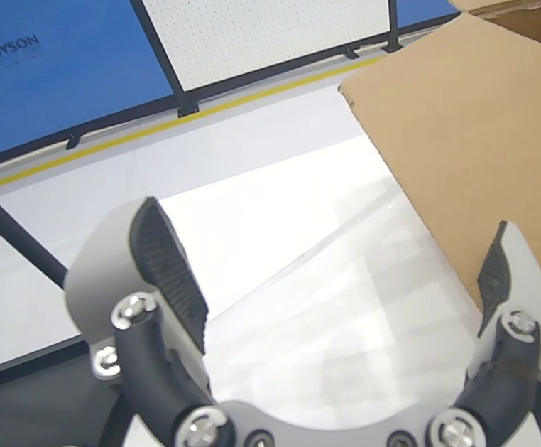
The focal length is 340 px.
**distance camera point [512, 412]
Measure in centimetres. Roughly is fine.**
Relative to the camera, point [512, 412] sits at a depth of 6 centimetres.

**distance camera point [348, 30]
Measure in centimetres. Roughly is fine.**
Relative to the camera, point [348, 30] sits at a depth of 219 centimetres.

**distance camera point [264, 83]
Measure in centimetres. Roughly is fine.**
Relative to the camera, point [264, 83] sits at a depth of 235 centimetres.

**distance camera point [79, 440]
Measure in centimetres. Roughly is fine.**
Relative to the camera, point [79, 440] sits at a depth of 8 centimetres.

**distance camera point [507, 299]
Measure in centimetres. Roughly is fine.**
Relative to the camera, point [507, 299] sits at a depth of 8 centimetres.

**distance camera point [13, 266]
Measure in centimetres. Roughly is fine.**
Relative to the camera, point [13, 266] sits at a depth of 158 centimetres.

